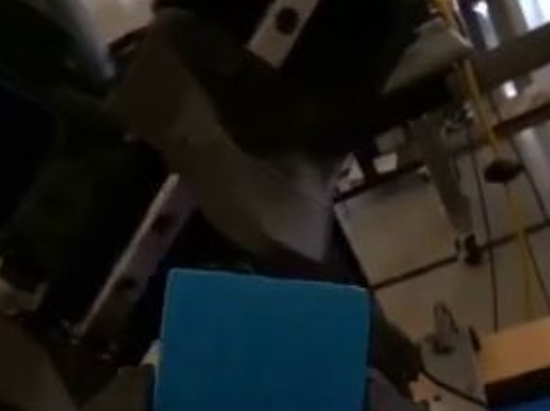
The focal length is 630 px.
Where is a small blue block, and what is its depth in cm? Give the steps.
Position in the image: (259, 388)
Edge pixels: (160, 371), (363, 392)
Apparent size = sqrt((363 - 160)**2 + (392 - 371)**2) = 204 px
Actual size ~ 2.9 cm
Depth = focal length * actual size / apparent size = 630 * 2.9 / 204 = 9.0 cm
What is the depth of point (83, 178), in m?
0.18
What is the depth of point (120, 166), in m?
0.18
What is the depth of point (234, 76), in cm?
15.6
